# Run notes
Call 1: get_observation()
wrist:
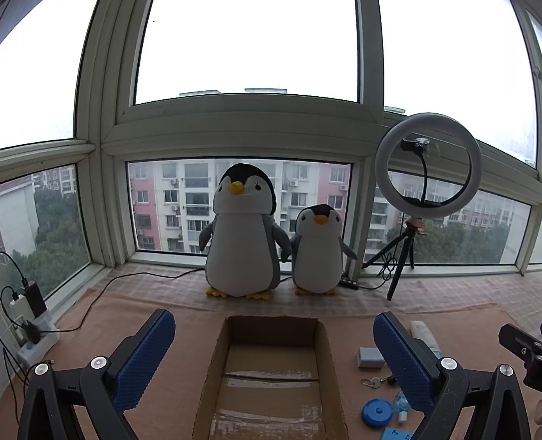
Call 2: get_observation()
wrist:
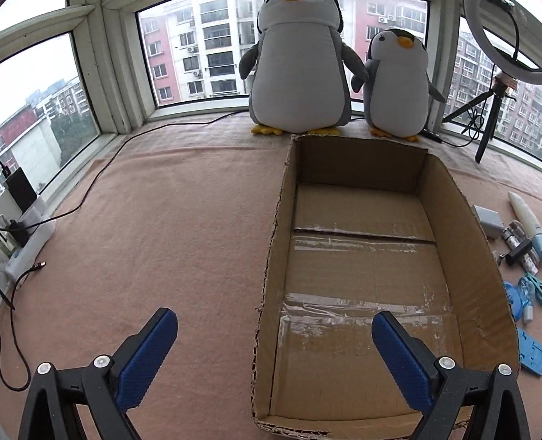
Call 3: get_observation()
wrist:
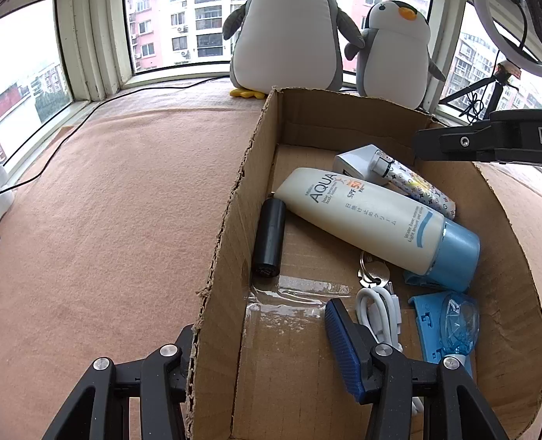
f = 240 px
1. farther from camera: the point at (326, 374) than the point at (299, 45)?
no
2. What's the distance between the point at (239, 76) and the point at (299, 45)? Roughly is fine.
10 centimetres
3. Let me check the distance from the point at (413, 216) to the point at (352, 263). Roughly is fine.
5 centimetres
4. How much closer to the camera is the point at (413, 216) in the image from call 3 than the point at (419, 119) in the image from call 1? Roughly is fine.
24 centimetres
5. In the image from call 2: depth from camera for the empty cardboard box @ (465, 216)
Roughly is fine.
17 centimetres
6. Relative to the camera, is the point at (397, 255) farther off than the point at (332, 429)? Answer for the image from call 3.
yes
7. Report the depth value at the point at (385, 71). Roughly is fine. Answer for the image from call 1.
50 centimetres
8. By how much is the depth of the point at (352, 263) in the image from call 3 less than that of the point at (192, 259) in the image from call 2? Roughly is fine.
7 centimetres
